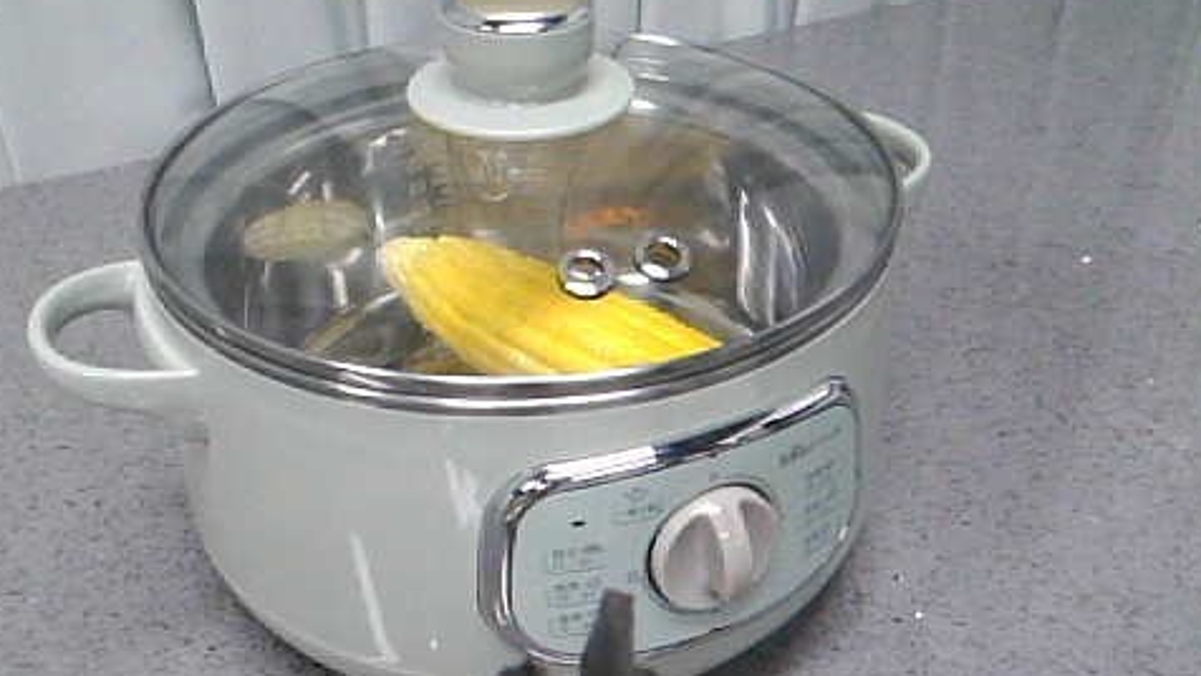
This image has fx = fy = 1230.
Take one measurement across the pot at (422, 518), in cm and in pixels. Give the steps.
Real span ≈ 24.3 cm
Opposite edges: (145, 195), (866, 503)
Span in pixels = √((866 - 145)² + (503 - 195)²) = 784 px
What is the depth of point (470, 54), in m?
0.357
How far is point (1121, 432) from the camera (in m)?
0.511
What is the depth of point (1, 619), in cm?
43.9
